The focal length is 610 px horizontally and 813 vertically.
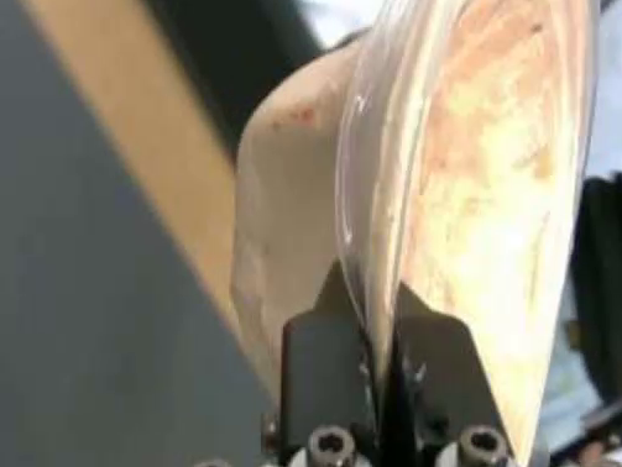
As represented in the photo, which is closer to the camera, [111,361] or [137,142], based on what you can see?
[111,361]

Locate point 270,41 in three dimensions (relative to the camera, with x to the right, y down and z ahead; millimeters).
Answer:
(-29, -103, 444)

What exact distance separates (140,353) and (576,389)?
3.577 feet

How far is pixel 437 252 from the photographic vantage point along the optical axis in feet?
0.617

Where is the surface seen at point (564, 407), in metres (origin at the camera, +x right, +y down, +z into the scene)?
(0.523, 0.269, 1.214)

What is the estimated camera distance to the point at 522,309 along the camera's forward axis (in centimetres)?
20.1

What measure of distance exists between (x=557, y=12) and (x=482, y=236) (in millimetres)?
54

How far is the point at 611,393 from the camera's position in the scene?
1.143 metres

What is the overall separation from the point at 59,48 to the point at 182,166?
0.098 m

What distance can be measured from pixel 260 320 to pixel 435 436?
87 millimetres

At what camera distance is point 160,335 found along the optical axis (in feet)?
1.140

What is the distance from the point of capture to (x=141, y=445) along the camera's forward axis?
310mm

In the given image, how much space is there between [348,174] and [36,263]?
0.679 feet

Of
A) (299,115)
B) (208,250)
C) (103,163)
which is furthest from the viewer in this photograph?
(208,250)

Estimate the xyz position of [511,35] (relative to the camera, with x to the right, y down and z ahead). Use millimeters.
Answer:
(57, -42, 175)

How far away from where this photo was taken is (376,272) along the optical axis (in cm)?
12.4

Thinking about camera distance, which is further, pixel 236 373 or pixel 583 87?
pixel 236 373

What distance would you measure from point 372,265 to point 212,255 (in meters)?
0.303

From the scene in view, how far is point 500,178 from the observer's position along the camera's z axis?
0.192 metres

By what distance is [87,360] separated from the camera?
29.8 centimetres

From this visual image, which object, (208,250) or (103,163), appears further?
(208,250)

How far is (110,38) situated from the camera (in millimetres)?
392

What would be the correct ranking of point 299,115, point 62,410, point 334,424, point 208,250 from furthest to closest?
point 208,250
point 62,410
point 299,115
point 334,424
